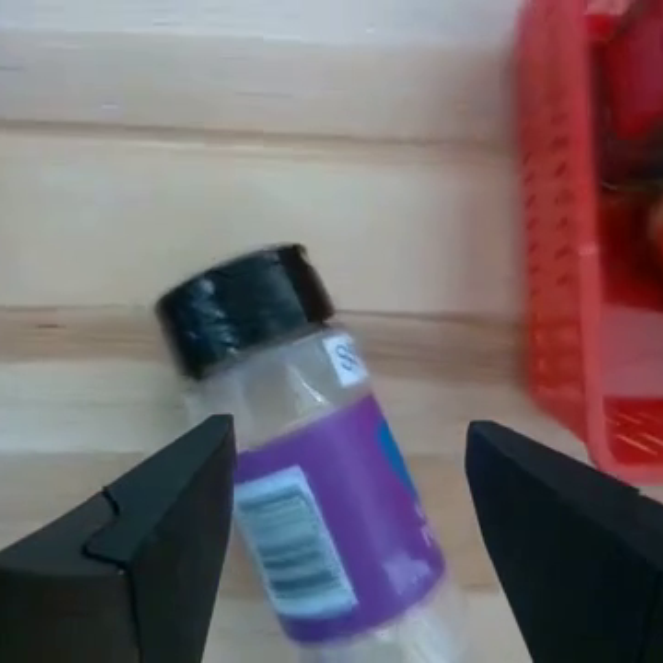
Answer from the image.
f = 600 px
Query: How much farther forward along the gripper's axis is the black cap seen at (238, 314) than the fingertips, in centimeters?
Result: About 3.9cm
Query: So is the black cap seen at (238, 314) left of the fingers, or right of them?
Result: Left
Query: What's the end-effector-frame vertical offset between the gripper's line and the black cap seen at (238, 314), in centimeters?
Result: 1.2cm up
